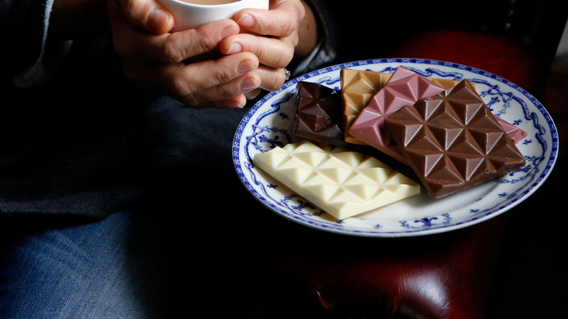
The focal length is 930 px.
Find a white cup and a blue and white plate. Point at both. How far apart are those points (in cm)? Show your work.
White cup: at (208, 12), depth: about 69.4 cm
Blue and white plate: at (413, 209), depth: about 67.4 cm
Offset in the image plane: about 20.9 cm
Depth offset = 69.4 - 67.4 = 2.0 cm
Straight-line distance = sqrt(offset in the image plane^2 + depth offset^2) = sqrt(20.9^2 + 2.0^2) = 21.0 cm
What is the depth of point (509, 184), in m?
0.672
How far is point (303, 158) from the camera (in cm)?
71.2
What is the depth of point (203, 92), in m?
0.754
